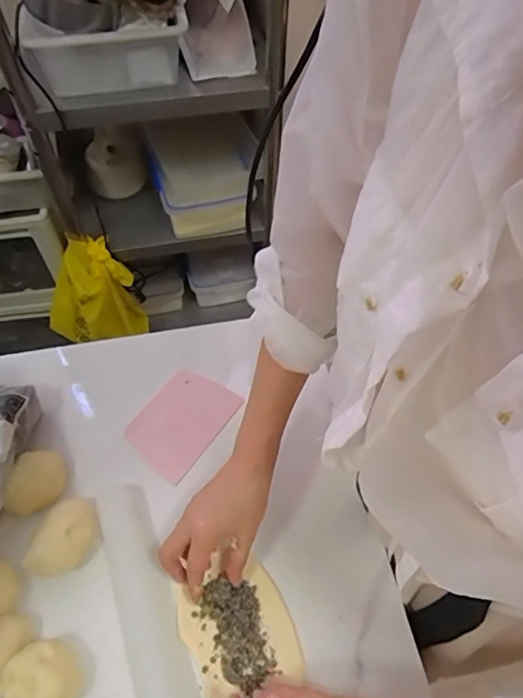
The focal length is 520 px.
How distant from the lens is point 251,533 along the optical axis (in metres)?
0.479

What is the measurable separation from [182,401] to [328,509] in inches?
8.21

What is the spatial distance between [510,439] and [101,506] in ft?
1.426

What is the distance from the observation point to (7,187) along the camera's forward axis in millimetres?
1099

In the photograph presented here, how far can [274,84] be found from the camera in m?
0.968

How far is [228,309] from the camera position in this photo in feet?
5.162

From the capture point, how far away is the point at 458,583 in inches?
12.64

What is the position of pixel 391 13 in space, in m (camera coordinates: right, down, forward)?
(0.061, -0.157, 0.244)

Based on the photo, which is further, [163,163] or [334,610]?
[163,163]

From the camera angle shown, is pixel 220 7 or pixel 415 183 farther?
pixel 220 7

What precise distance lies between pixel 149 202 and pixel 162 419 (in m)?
0.941

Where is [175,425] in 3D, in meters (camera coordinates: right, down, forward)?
(-0.099, 0.089, 0.602)

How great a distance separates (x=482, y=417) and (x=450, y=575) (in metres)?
0.143

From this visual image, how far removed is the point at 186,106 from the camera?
3.382 feet

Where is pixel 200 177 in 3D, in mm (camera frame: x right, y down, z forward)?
(-136, -382, 1156)

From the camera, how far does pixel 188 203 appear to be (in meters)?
1.164

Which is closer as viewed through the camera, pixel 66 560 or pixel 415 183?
pixel 415 183

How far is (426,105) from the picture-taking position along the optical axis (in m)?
0.225

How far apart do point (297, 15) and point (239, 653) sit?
0.955 m

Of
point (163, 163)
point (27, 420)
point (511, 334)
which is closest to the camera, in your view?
point (511, 334)

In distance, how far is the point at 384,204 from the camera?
0.261 metres

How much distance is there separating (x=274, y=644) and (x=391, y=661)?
0.108m

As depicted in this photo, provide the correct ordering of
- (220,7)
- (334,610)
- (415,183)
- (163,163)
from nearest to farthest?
(415,183) < (334,610) < (220,7) < (163,163)
